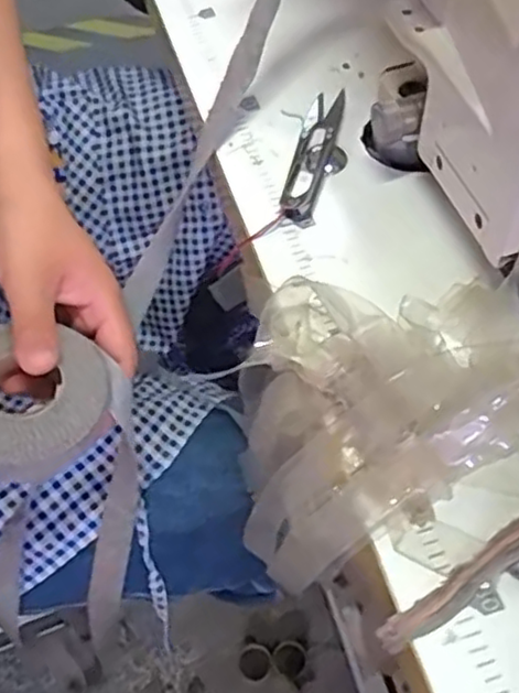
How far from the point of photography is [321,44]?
47.2 cm

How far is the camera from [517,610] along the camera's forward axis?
0.936 feet

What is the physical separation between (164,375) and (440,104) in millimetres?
260

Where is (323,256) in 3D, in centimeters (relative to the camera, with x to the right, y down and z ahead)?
(3.3, -4.7, 37.4)

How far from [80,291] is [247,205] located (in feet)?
0.334

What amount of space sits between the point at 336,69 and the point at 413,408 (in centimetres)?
24.6

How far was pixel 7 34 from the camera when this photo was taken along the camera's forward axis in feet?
1.335

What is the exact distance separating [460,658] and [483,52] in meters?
0.241

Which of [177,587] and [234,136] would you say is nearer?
[234,136]

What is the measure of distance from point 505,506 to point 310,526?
7.9 centimetres

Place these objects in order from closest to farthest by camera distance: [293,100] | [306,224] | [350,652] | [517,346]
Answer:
[517,346]
[306,224]
[293,100]
[350,652]

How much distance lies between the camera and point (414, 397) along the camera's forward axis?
31.2 centimetres

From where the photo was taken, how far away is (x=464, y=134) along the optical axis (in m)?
0.329

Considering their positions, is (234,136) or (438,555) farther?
(234,136)

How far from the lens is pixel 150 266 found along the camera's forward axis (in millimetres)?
443

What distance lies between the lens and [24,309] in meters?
0.372

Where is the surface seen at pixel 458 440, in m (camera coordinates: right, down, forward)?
(0.081, 0.037, 0.303)

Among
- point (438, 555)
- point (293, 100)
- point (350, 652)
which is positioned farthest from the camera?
point (350, 652)

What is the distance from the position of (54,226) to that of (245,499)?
203mm

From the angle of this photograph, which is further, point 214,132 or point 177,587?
point 177,587

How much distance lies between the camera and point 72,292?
1.268 feet

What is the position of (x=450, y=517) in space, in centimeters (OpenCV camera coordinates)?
(7.7, 6.8, 30.4)

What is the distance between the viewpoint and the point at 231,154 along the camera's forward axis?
0.414 m
